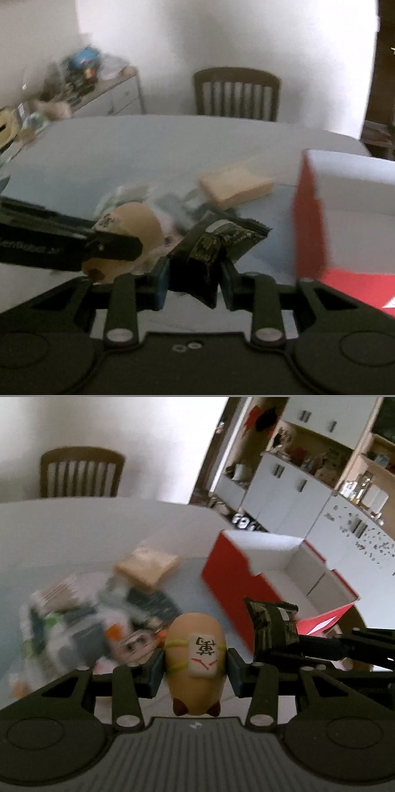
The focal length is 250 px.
Give me the depth of the wooden chair located at column 237, row 94. Answer in mm. No need to be exact. Reply in plain English. The depth of the wooden chair located at column 237, row 94 is 1205 millimeters.
Tell me how far into the scene the dark green snack packet located at column 218, row 240 sits, measured from the camera. Answer in mm. No need to be exact. Reply in plain English. From where the picture was taken, the dark green snack packet located at column 218, row 240 is about 130 millimeters away.
Tell me which of the red box located at column 381, row 216 and point column 78, row 82 is more distant from the lens. Reply in plain English. Checking the red box located at column 381, row 216 against point column 78, row 82, the farther from the camera turns out to be point column 78, row 82.
distance from the wooden chair located at column 237, row 94 to the red box located at column 381, row 216? Answer in mm. No need to be exact. Reply in plain English. The Euclidean distance from the wooden chair located at column 237, row 94 to the red box located at column 381, row 216 measures 1029 millimeters.
What's the z-distance of point column 299, row 225 from the camera? Answer in mm. No need to be exact. Reply in plain English. In camera coordinates, point column 299, row 225 has a depth of 336 millimeters.
what is distance of point column 247, row 212 to the camera
Answer in mm. No need to be exact. Reply in plain English. Seen from the camera, point column 247, row 212 lies at a depth of 403 millimeters.
